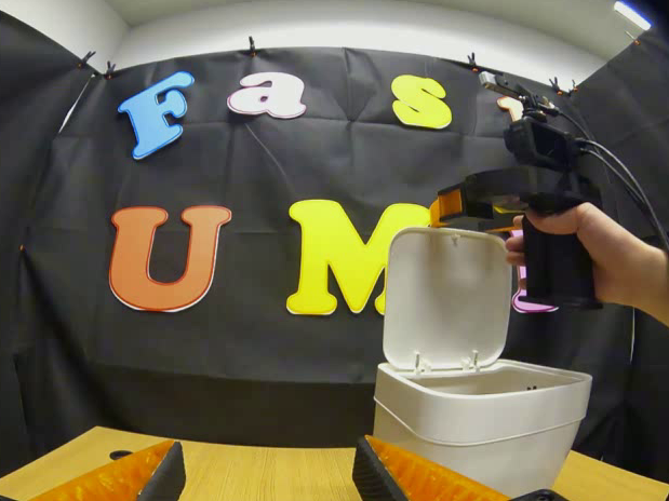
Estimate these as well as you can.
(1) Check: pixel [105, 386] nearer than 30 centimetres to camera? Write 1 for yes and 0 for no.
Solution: 0
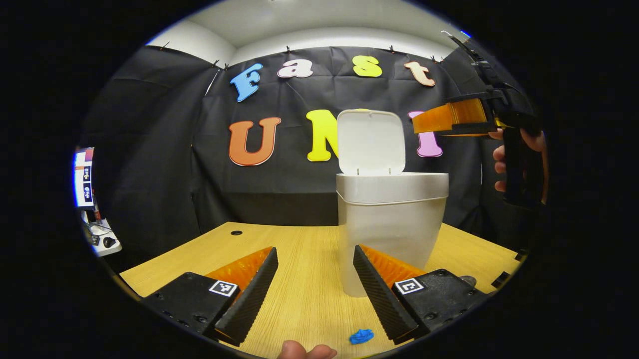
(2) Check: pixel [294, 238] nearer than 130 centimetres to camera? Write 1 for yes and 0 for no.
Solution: 1
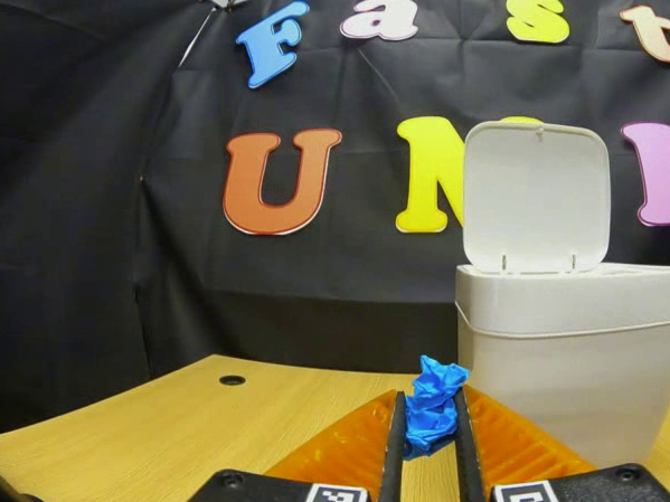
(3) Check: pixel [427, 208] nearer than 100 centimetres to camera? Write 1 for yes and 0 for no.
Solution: 1
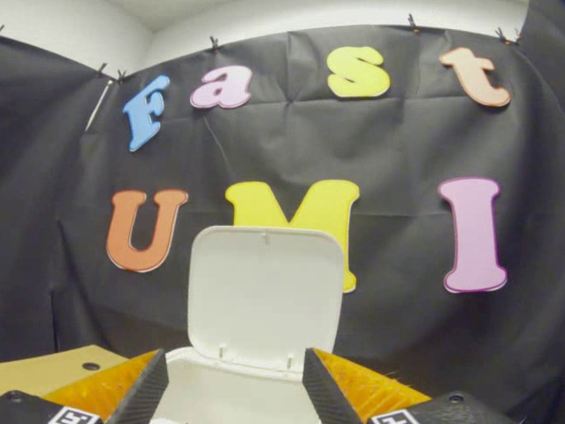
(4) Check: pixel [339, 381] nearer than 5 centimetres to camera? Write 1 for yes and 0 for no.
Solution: 0
